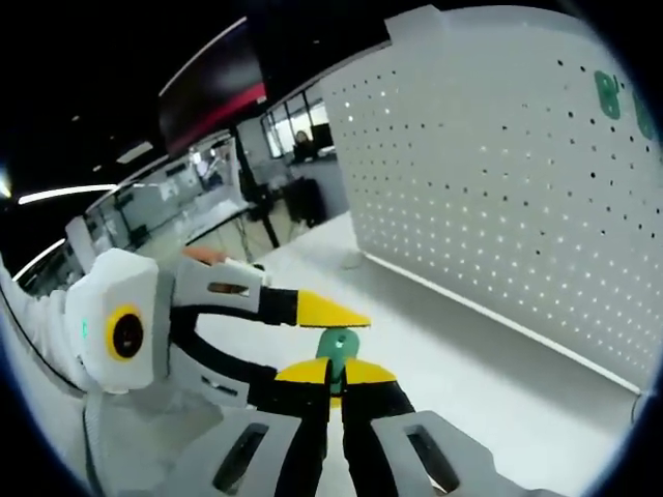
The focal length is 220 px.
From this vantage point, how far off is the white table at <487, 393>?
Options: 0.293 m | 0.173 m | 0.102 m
0.173 m
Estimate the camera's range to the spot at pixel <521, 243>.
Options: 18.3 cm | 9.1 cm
18.3 cm
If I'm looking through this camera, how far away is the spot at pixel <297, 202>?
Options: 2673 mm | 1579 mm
2673 mm
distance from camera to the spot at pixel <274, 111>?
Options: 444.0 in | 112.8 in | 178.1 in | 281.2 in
178.1 in
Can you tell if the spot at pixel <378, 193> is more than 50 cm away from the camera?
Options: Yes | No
No
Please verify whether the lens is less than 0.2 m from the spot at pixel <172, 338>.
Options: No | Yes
Yes
